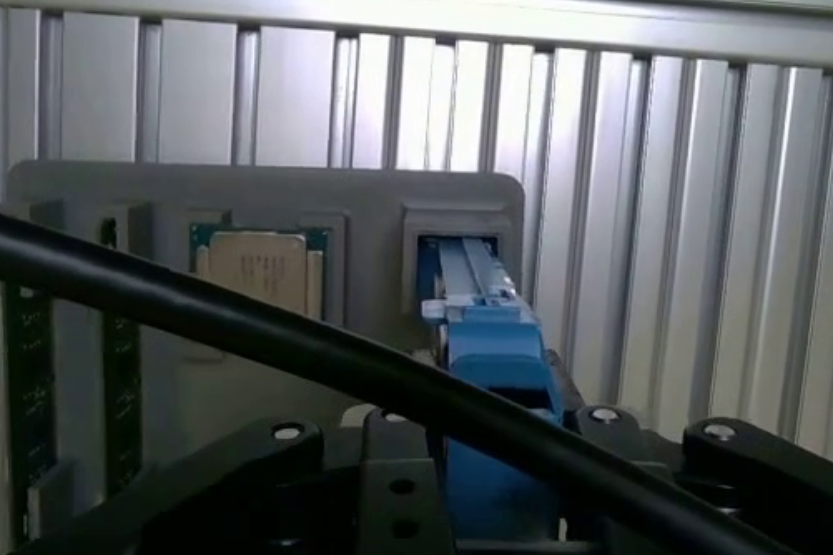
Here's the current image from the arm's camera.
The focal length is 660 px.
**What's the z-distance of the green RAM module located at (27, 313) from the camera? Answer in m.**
I'd estimate 0.249m.

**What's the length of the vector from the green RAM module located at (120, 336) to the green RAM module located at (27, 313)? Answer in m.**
Approximately 0.036m.

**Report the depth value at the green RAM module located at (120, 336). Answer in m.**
About 0.251m from the camera.

